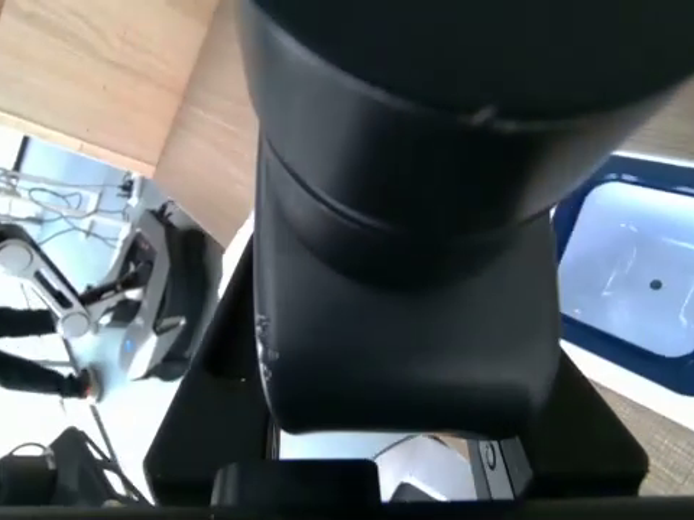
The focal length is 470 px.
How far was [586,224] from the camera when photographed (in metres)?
0.235

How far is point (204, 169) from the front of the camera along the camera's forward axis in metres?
0.638

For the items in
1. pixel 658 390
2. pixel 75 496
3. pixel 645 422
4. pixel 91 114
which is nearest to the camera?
pixel 658 390

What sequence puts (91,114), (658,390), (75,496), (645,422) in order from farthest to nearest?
(91,114) → (75,496) → (645,422) → (658,390)

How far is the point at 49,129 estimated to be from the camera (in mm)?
630

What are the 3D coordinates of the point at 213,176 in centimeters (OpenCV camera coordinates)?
(-17.9, -11.2, 61.8)

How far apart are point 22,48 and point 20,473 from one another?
1.736 ft

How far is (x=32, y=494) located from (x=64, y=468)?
0.040 m

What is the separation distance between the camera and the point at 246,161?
567 mm

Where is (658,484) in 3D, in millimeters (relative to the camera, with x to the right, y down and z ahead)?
(156, 113, 246)

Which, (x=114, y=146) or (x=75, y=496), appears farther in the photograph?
(x=114, y=146)

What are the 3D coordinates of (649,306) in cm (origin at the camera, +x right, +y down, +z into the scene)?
(13.2, 2.1, 21.4)

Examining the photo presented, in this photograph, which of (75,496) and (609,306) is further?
(75,496)

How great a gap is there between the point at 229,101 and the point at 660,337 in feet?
1.873

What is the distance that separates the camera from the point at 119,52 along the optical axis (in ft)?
2.115

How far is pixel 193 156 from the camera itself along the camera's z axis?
2.197 ft

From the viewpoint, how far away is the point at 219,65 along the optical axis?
67.1 centimetres

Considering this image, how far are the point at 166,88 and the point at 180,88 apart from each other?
0.021 m

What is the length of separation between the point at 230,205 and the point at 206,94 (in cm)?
21.7

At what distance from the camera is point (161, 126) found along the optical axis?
0.723m

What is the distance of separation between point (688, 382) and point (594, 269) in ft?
0.193

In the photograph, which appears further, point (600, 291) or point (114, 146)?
point (114, 146)

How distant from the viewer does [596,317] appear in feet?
0.743
